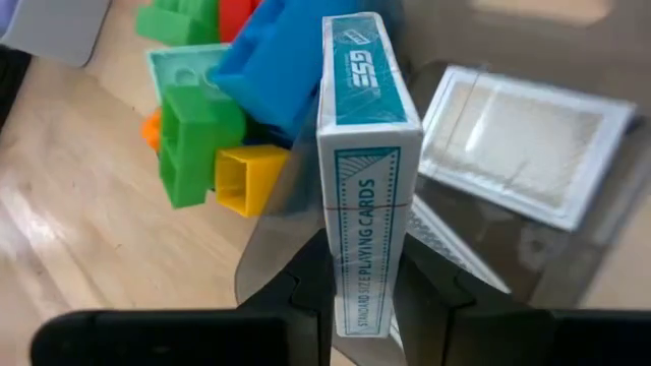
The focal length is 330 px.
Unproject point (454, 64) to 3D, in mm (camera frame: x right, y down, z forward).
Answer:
(77, -73, 198)

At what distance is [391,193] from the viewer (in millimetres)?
65

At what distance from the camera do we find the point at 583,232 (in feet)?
0.51

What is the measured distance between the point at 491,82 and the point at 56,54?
0.49 m

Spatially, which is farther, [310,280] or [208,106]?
[208,106]

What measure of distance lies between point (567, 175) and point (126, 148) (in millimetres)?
410

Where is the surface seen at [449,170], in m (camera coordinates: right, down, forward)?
(0.069, -0.009, 0.186)

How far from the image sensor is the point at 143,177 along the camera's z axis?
35.1cm

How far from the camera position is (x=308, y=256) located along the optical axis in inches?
3.21

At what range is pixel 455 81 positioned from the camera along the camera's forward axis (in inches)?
7.59

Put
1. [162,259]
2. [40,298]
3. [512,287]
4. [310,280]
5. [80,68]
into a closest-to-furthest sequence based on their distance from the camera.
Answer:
1. [310,280]
2. [512,287]
3. [162,259]
4. [40,298]
5. [80,68]

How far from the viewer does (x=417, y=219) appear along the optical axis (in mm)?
188

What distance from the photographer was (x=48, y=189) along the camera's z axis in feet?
1.46

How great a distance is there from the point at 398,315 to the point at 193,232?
26.0 cm

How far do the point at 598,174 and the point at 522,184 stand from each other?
0.03 meters

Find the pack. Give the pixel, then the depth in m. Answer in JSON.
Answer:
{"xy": [363, 266], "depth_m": 0.082}

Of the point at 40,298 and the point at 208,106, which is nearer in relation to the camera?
the point at 208,106

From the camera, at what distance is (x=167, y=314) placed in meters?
0.04
